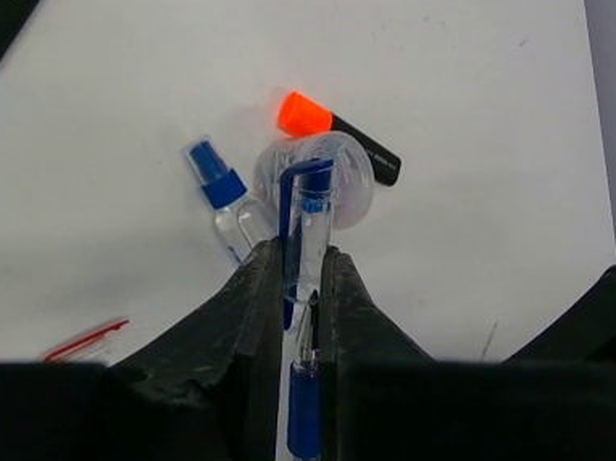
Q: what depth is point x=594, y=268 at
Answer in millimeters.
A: 639 mm
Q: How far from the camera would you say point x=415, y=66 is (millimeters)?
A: 498 mm
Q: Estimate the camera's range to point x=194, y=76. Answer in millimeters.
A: 384 mm
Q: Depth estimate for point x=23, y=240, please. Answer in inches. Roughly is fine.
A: 13 in
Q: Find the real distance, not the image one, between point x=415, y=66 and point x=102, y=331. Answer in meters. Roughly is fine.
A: 0.31 m
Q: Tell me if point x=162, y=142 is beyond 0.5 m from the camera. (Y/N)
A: N
